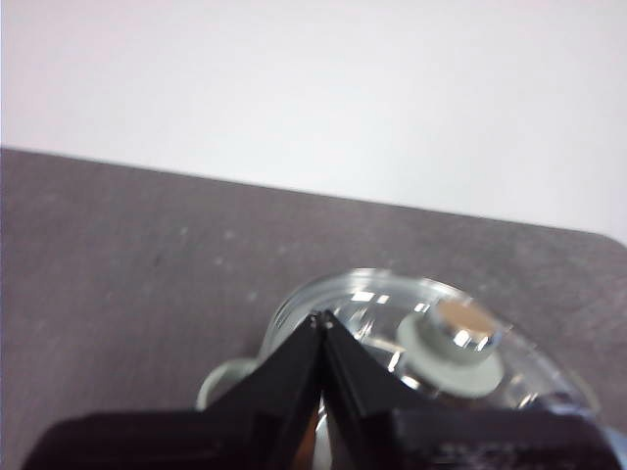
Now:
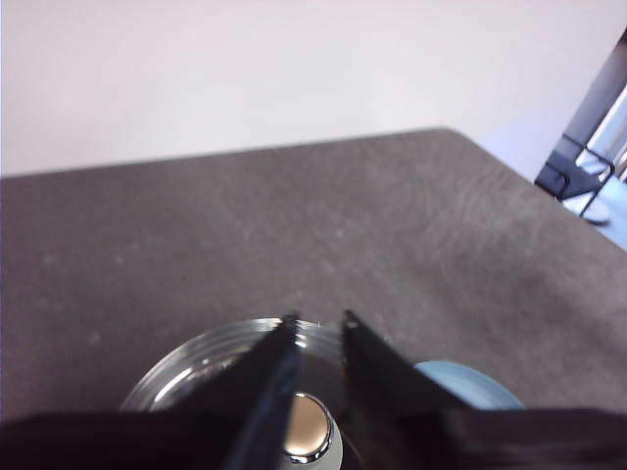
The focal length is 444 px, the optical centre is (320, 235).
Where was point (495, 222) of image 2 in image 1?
out of view
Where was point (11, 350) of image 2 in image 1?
[188, 284]
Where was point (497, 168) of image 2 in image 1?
out of view
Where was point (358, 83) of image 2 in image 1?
[519, 167]
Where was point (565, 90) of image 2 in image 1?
out of view
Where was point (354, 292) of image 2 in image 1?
hidden
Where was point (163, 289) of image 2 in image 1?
[313, 280]
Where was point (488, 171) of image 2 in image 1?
out of view
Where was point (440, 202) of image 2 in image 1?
[596, 292]
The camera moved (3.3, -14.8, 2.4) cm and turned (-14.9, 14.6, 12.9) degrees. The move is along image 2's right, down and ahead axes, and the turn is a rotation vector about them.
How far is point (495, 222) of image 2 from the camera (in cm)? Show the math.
Match in image 1: out of view, so can't triangulate
Depth by eye ≈ 88.0 cm
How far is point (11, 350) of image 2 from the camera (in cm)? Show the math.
Match in image 1: (188, 284)
Lens distortion: small
With the camera's turn undone = (188, 284) rotated by (14.9, -14.6, -12.9) degrees = (56, 213)
Disparity in y = 213 − 350 = -137 px
Pixels from centre = 213 − 235 = -22 px
Depth = (focal length × move down − pixels from centre × move ahead) ÷ disparity = (444 × (-14.8) − (-22) × 2.4) ÷ (-137) = (-6571.2 − (-52.8)) ÷ (-137) = -6518.4 ÷ (-137) = 47.6 cm
